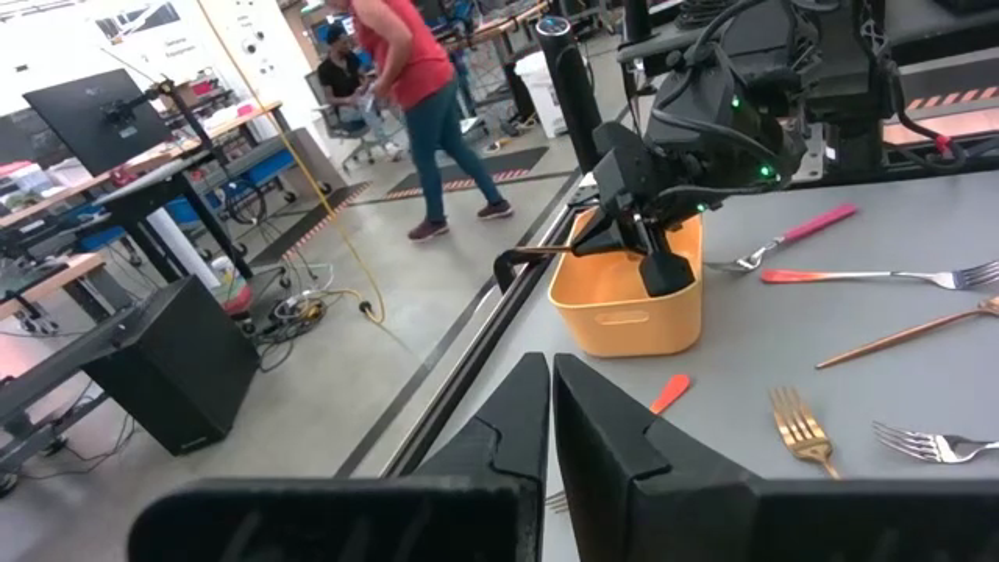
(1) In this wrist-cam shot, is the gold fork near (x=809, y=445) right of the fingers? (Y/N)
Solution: Y
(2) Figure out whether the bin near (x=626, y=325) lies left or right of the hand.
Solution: The bin near (x=626, y=325) is positioned to the gripper's right.
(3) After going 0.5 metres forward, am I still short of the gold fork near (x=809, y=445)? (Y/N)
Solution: N
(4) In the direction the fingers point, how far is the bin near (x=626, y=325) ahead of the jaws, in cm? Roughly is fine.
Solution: The forward distance from the fingertips along the gripper's axis to the bin near (x=626, y=325) is 32 centimetres.
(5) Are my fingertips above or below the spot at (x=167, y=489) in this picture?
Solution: In the picture, the fingertips are above the spot at (x=167, y=489).
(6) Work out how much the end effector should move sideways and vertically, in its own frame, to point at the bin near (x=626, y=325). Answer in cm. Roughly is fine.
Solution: The alignment correction needed for the bin near (x=626, y=325) in the end effector's frame is 10 centimetres right and 13 centimetres down.
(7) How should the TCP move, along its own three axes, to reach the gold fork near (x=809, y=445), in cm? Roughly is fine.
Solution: In the gripper's frame, the offset from the fingertips to the gold fork near (x=809, y=445) is 21 centimetres right, 17 centimetres down and 20 centimetres forward.
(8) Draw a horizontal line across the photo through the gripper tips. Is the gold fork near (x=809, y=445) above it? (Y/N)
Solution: N.
